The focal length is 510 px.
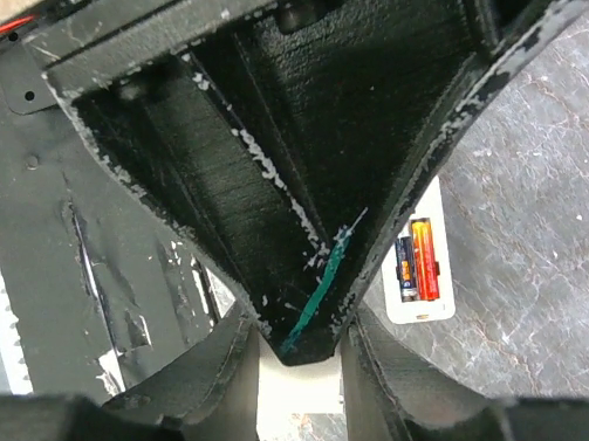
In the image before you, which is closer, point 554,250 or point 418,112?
point 418,112

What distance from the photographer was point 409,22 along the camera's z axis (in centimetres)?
7.3

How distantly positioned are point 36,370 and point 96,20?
0.933 feet

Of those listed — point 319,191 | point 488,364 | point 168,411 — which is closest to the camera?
point 168,411

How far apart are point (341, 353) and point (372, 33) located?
79 mm

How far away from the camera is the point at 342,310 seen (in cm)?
10.8

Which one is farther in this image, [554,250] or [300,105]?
[554,250]

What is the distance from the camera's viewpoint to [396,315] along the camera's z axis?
27.4 cm

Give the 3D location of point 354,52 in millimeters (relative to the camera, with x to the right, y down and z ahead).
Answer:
(9, -25, 77)

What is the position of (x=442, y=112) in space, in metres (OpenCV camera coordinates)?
(0.023, -0.017, 0.079)

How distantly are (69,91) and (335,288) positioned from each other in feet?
0.198

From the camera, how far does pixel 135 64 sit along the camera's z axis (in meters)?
0.073

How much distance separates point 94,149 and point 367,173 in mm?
45

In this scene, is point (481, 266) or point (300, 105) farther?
point (481, 266)

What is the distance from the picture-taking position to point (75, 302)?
0.302 metres

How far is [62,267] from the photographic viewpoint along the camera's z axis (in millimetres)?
305

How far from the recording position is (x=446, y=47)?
0.244 ft

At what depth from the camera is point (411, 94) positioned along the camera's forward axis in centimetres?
8.0

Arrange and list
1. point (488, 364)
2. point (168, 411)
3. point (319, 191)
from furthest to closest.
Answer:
point (488, 364)
point (319, 191)
point (168, 411)

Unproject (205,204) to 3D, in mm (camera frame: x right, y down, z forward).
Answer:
(-16, -3, 95)

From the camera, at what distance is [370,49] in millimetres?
77
